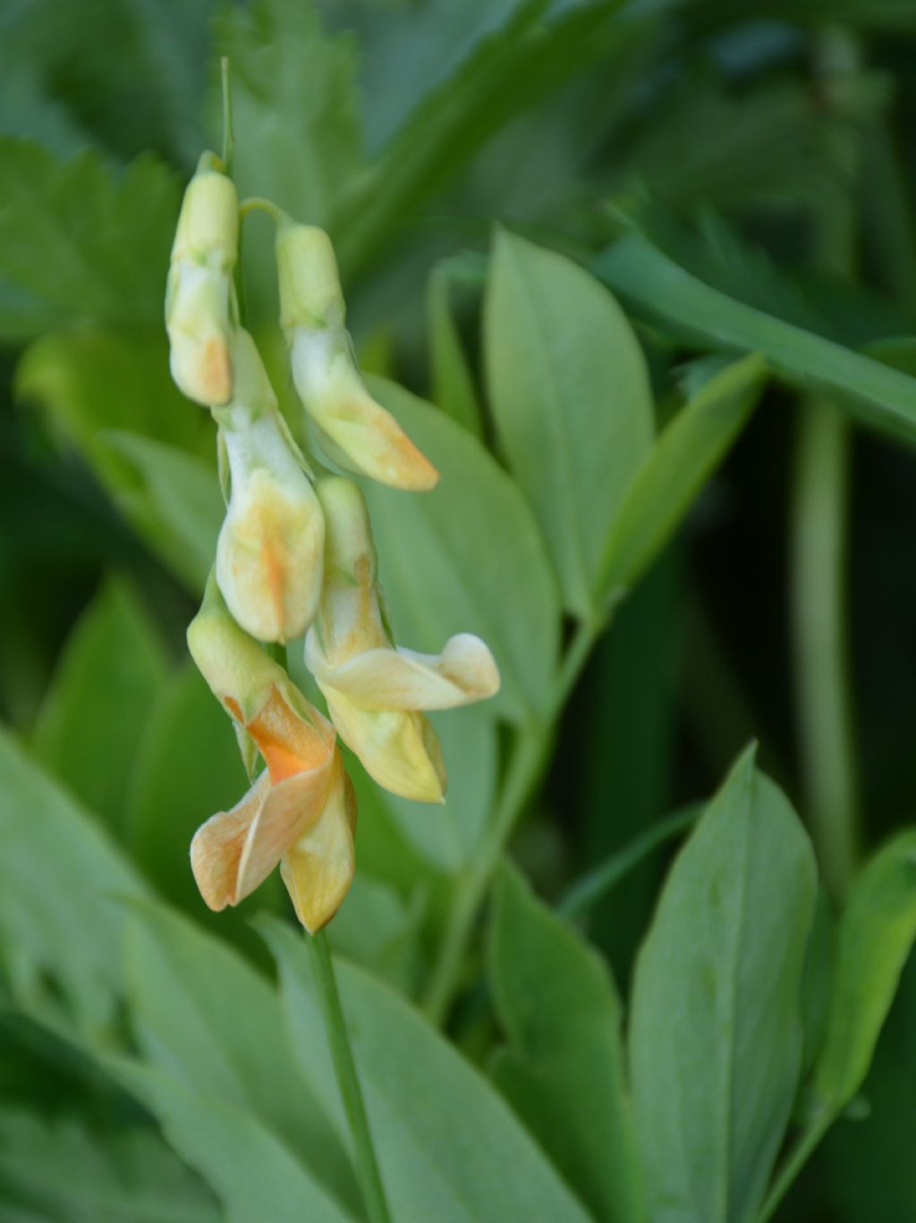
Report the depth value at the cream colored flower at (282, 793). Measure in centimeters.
Roughly 13.8 cm
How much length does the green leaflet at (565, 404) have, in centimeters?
Roughly 3.2 cm
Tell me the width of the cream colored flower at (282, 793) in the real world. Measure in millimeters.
Roughly 11 mm
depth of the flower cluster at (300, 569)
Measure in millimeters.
Roughly 139 mm
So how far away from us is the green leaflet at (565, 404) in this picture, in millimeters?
Roughly 177 mm
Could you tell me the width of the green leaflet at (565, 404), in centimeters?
Roughly 1.3 cm
